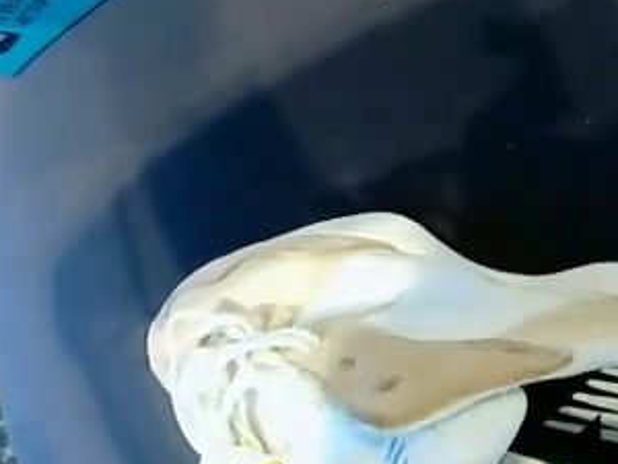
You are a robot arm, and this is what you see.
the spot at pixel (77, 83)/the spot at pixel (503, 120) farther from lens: the spot at pixel (77, 83)
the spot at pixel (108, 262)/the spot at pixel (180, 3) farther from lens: the spot at pixel (108, 262)
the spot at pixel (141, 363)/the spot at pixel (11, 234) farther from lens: the spot at pixel (11, 234)
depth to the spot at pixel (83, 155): 33.4 cm
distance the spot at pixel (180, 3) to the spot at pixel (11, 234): 35.9 cm
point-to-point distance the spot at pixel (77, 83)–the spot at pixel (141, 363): 25.1 cm
